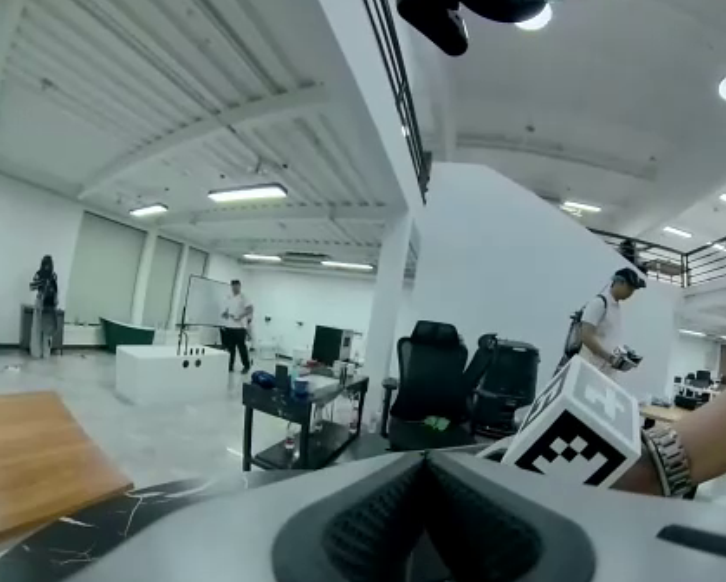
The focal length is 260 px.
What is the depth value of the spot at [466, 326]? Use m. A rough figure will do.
3.19 metres
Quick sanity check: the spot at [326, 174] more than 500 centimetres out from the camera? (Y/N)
N
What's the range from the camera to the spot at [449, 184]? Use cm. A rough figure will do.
376 centimetres
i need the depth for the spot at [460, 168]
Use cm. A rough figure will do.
377 centimetres
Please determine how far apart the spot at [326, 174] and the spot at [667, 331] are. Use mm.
5160 millimetres
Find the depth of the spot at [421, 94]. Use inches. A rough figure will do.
163 inches
